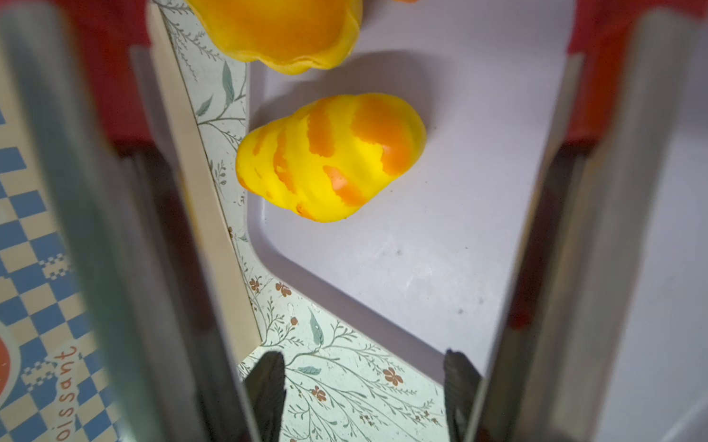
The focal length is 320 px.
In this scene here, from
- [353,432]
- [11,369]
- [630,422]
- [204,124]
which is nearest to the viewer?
[630,422]

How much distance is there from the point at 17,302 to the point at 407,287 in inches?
8.27

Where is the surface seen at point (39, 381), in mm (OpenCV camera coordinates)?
(-169, 79, 186)

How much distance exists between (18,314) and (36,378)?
34mm

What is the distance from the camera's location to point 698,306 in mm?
125

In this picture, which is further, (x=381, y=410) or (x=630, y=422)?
(x=381, y=410)

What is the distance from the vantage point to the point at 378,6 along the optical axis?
146 mm

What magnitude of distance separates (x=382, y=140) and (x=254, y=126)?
107 mm

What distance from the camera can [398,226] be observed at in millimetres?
186

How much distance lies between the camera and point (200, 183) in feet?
0.857

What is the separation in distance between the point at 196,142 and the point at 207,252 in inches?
3.34

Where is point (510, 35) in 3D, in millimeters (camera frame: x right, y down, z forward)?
(65, -73, 124)

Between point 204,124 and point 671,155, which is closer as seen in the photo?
point 671,155

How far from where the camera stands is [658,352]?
0.456 ft

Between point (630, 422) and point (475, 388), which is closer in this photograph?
point (475, 388)

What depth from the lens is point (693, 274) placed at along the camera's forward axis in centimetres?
12.2

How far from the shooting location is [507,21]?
0.401 feet

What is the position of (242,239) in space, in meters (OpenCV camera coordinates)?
(-0.094, 0.013, 0.277)

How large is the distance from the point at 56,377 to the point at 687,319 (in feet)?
1.019

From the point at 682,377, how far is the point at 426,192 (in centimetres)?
13.1

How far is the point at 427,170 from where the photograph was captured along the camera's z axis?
164 mm

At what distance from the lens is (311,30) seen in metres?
0.131

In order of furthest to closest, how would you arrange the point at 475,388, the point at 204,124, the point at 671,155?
the point at 204,124 → the point at 671,155 → the point at 475,388
